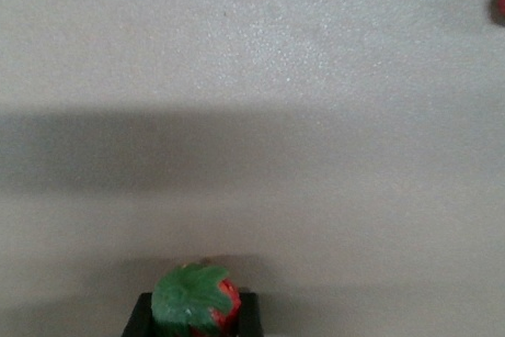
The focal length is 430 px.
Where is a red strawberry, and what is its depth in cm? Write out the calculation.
Location: (196, 303)
Endpoints: (152, 306), (236, 317)
Apparent span = sqrt((236 - 152)^2 + (317 - 306)^2) = 85 px
True span: about 2.8 cm
Depth = focal length * true span / apparent span = 430 * 2.8 / 85 = 14.2 cm
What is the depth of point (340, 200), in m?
0.147
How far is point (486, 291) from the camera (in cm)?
15.2
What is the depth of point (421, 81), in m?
0.139
